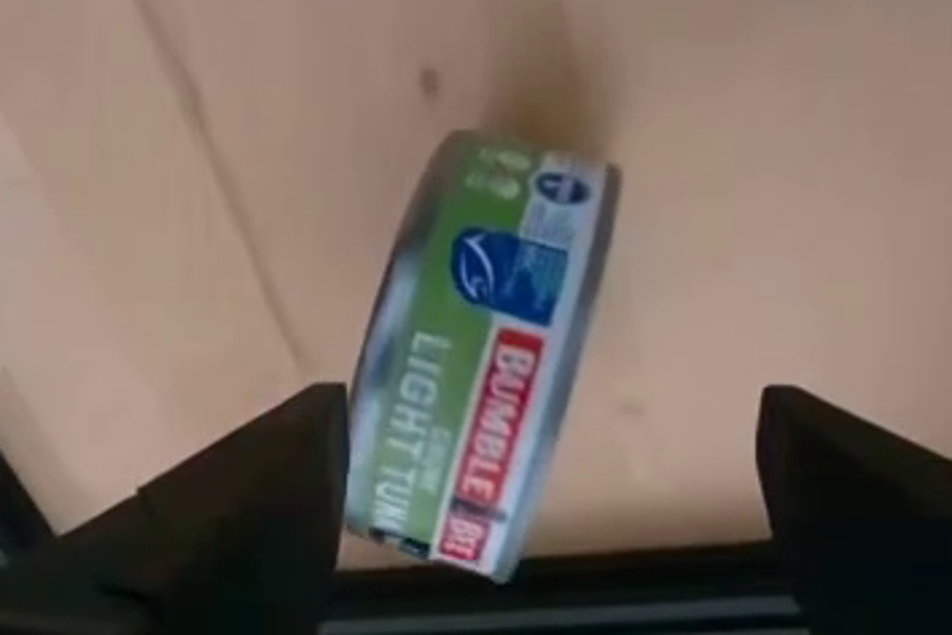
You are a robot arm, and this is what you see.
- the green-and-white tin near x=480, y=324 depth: 14.5 cm
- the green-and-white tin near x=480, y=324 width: 3.6 cm
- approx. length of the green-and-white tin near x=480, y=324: 7.5 cm
